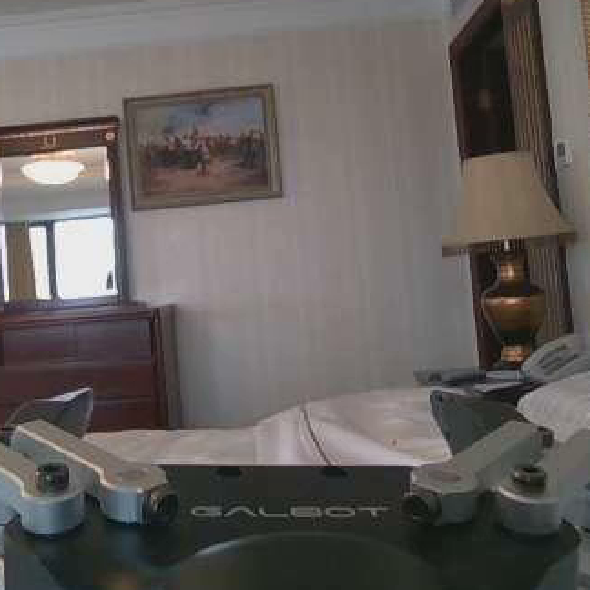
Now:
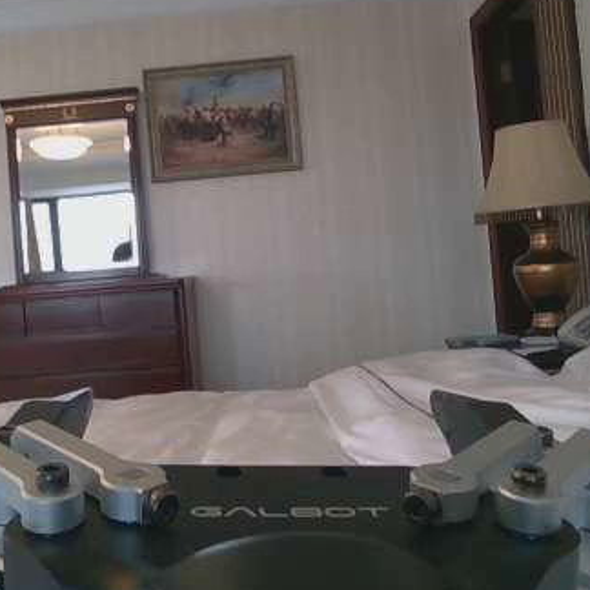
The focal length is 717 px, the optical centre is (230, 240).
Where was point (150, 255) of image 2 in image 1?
[129, 284]
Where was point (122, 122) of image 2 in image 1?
[103, 151]
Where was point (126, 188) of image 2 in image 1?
[107, 216]
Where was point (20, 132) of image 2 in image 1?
[2, 160]
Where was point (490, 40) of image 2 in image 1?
[468, 69]
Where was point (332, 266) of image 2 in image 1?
[312, 295]
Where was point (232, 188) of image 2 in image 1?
[212, 216]
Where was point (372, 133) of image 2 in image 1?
[352, 161]
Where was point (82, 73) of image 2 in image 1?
[63, 102]
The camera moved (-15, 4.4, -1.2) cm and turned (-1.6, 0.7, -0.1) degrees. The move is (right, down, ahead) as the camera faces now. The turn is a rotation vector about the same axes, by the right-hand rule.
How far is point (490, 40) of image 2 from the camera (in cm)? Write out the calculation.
Match in image 1: (468, 69)
Lens distortion: small
With the camera's turn undone = (468, 69) rotated by (1.6, -0.7, 0.1) degrees = (460, 49)
Parallax in x = 460 − 490 = -30 px
Pixels from centre = 460 − 230 = 230 px
Depth = (focal length × move right − pixels from centre × move ahead) ÷ parallax = (717 × (-15) − 230 × (-1.2)) ÷ (-30) = (-10755 − (-276)) ÷ (-30) = -10479 ÷ (-30) = 349.3 cm
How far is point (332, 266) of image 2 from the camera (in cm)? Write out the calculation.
Match in image 1: (312, 295)
Lens distortion: small
With the camera's turn undone = (312, 295) rotated by (1.6, -0.7, 0.1) degrees = (303, 275)
Parallax in x = 303 − 332 = -29 px
Pixels from centre = 303 − 230 = 73 px
Depth = (focal length × move right − pixels from centre × move ahead) ÷ parallax = (717 × (-15) − 73 × (-1.2)) ÷ (-29) = (-10755 − (-87.6)) ÷ (-29) = -10667.4 ÷ (-29) = 367.8 cm
